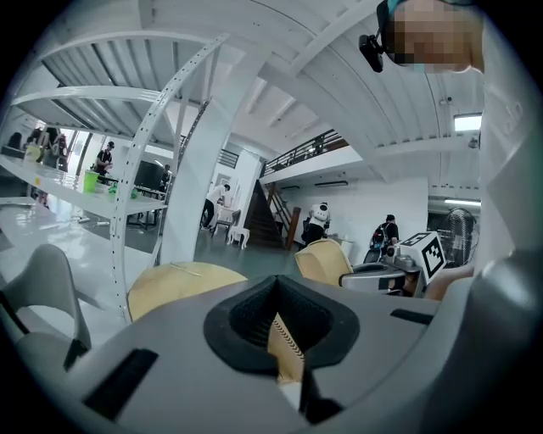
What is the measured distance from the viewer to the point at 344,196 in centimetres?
351.1

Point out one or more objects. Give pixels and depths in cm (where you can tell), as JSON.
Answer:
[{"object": "table", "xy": [174, 284], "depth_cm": 45.6}, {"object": "container", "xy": [322, 262]}]

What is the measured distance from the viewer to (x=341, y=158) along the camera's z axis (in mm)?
2689

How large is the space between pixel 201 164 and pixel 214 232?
101.74 inches

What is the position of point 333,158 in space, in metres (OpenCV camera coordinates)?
(1.530, -1.423, 2.927)

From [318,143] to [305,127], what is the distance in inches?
85.48

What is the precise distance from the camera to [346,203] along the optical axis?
3.436 metres

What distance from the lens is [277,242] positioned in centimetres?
378.5

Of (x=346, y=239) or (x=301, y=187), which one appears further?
(x=301, y=187)

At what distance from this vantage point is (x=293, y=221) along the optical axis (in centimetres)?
368.8

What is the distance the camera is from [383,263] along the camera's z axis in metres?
0.190

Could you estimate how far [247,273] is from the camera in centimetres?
171.1

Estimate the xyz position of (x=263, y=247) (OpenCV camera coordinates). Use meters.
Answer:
(-0.236, 0.847, 3.191)

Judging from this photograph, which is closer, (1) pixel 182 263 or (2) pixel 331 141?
(1) pixel 182 263

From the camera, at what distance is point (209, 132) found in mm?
743

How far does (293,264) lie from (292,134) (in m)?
6.137

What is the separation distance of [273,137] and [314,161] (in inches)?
136.07

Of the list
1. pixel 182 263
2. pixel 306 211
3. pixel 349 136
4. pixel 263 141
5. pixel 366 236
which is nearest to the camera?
pixel 182 263
